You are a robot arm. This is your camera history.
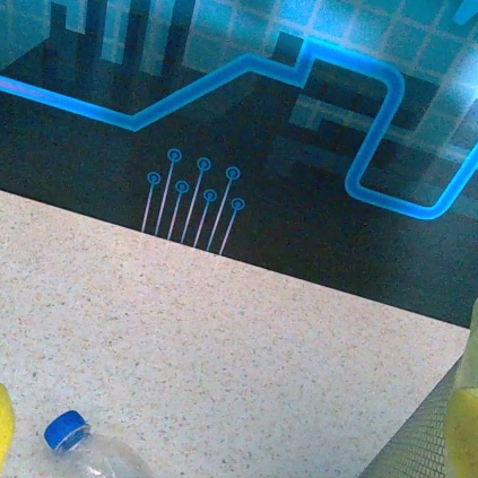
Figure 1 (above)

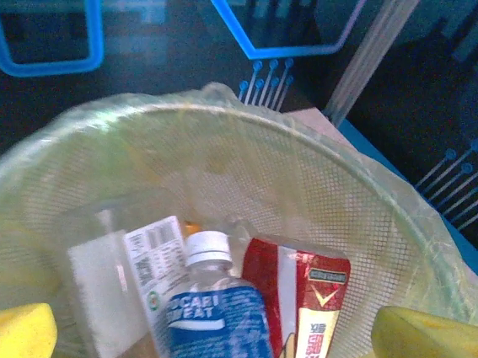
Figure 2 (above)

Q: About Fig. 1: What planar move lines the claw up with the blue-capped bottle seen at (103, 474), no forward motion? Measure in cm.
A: left 8.8 cm, then down 21.4 cm
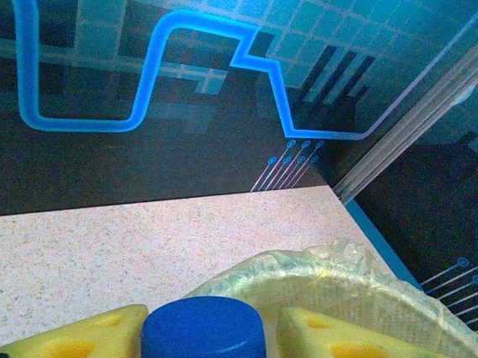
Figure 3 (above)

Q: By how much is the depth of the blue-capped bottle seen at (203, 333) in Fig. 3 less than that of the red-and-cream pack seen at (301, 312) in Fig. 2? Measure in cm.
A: 13.9 cm
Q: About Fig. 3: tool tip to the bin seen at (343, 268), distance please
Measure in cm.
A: about 11.6 cm
